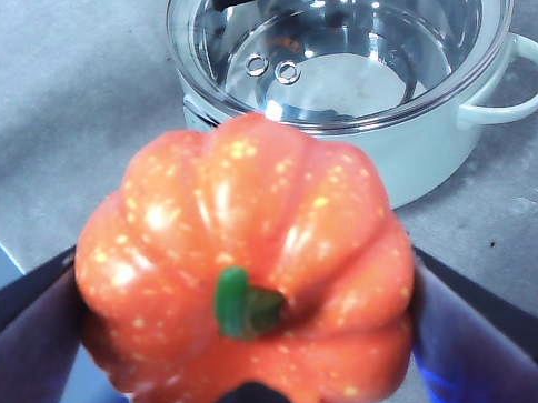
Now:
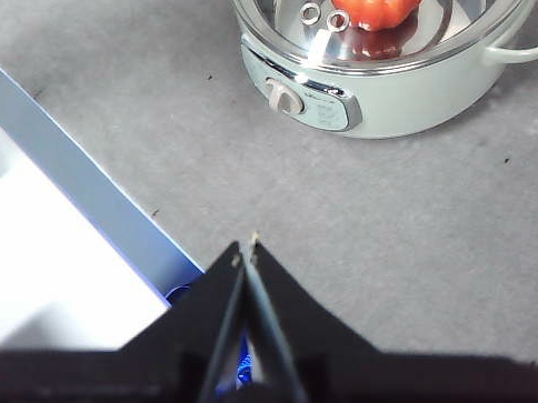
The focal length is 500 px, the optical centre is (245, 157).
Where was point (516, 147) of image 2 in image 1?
[501, 229]
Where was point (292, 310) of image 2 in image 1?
on the gripper
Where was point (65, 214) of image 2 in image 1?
out of view
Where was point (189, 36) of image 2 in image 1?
[132, 110]
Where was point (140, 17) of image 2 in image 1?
[79, 91]
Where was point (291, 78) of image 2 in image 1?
hidden
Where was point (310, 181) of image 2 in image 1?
hidden
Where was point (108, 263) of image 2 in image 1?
hidden
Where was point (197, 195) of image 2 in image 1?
hidden
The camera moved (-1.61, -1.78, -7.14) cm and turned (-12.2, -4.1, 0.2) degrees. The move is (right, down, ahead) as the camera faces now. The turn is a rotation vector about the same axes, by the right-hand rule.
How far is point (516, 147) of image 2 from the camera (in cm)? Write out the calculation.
Same point in image 1: (501, 229)
Lens distortion: small
Corrected for the turn = (501, 229) rotated by (12.2, 4.1, -0.2) degrees = (546, 122)
Shift in x = 546 - 516 = 30 px
Pixels from centre = 546 - 245 = 301 px
Depth = (focal length * move right - pixels from centre * move ahead) / shift = (500 * (-1.61) - 301 * (-7.14)) / 30 = (-805 - (-2149.14)) / 30 = 1344.14 / 30 = 44.8 cm
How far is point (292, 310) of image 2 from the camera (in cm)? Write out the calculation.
Same point in image 1: it moves with the camera, so can't triangulate
Estimated depth: about 9.2 cm
